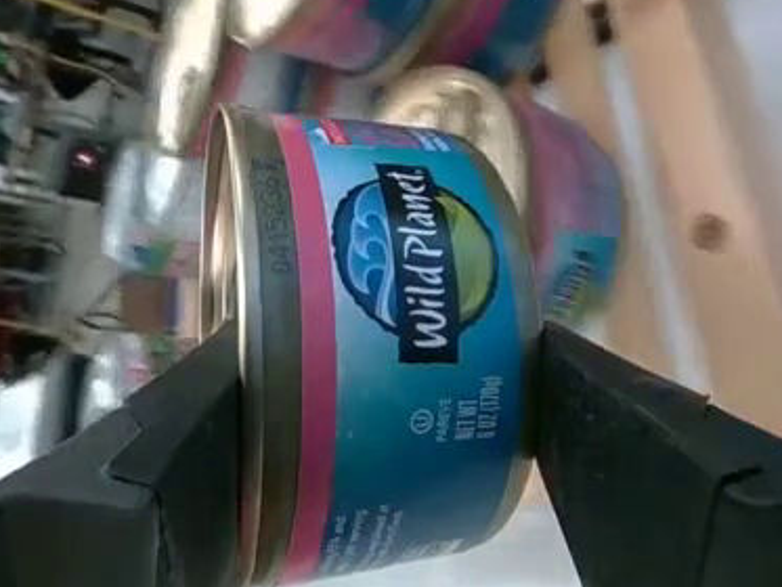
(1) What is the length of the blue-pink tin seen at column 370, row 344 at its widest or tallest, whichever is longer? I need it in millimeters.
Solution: 68 millimeters
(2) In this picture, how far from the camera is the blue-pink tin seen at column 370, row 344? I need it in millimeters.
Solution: 89 millimeters
